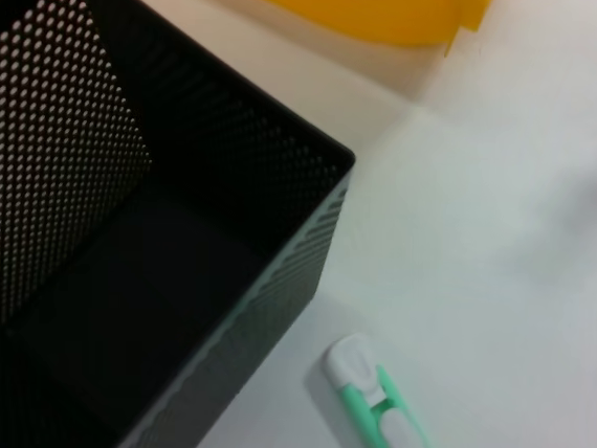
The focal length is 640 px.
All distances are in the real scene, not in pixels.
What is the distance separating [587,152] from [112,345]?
0.180 m

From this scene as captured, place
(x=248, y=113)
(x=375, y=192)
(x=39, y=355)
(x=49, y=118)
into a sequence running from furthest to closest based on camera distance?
(x=375, y=192) > (x=39, y=355) > (x=49, y=118) > (x=248, y=113)

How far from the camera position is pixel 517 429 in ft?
0.654

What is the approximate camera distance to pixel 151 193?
219 millimetres

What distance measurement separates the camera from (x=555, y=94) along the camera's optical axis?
24.4 centimetres

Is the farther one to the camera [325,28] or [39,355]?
[325,28]

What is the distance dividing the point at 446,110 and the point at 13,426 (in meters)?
0.183

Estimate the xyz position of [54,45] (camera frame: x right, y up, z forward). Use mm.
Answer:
(-53, 39, 140)

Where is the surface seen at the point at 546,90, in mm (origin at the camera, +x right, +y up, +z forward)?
(94, 51, 245)

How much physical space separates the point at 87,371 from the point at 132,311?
0.022 metres

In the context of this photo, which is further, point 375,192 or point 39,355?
point 375,192

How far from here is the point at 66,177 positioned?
176 millimetres

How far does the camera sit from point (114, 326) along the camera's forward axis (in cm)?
20.5

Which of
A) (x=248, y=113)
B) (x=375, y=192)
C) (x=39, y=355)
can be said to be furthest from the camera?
(x=375, y=192)

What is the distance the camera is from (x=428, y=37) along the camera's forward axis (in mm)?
215

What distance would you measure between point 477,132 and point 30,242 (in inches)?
6.20

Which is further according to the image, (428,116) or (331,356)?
(428,116)

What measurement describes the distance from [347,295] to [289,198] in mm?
72

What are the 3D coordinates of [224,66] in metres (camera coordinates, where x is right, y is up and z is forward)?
(-0.014, 0.029, 0.118)

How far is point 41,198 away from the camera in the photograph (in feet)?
0.568

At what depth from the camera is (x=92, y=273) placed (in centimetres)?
21.0

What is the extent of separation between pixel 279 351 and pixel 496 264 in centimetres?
8.0

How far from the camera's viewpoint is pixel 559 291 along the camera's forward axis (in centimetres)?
21.6
